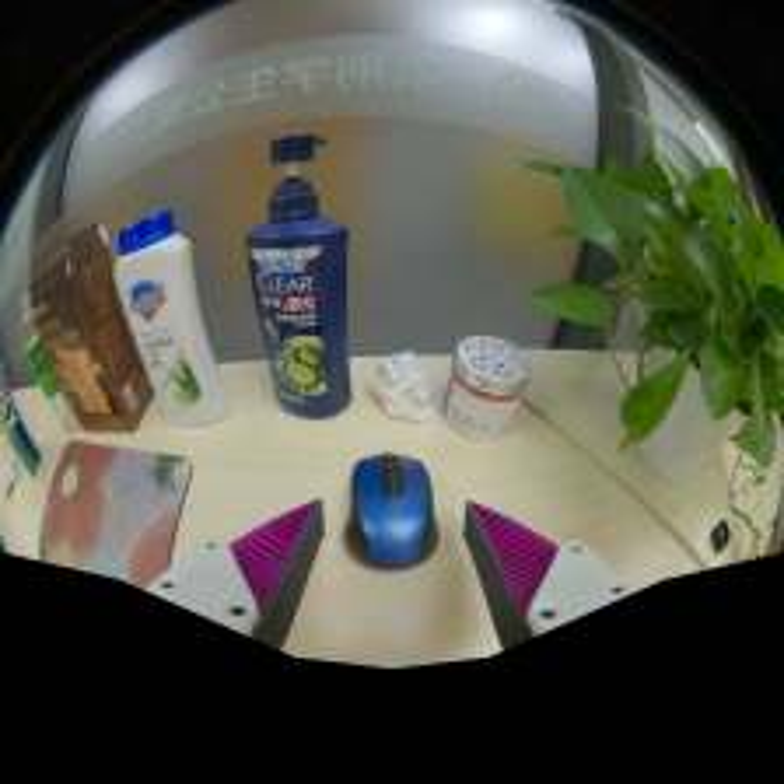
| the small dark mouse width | 0.05 m |
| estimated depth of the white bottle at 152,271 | 0.16 m |
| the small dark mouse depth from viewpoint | 0.17 m |
